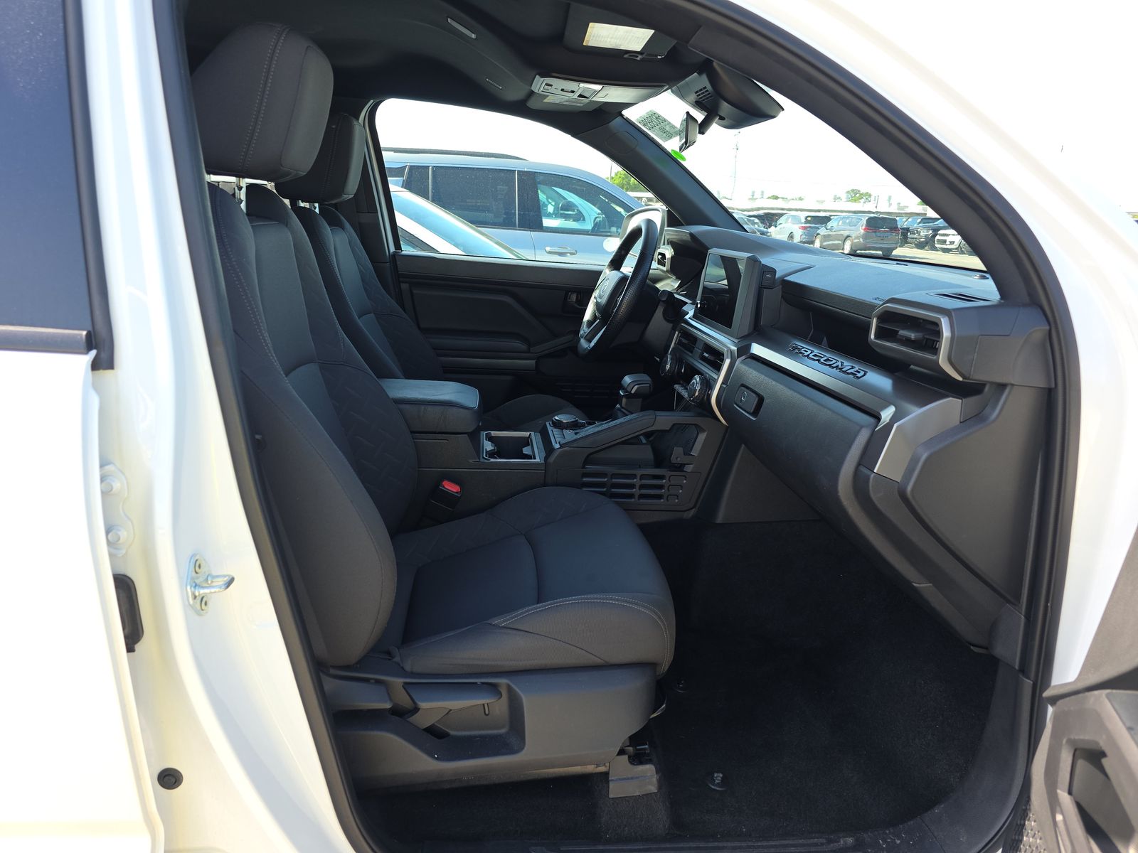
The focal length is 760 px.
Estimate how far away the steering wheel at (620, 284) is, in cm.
191.7
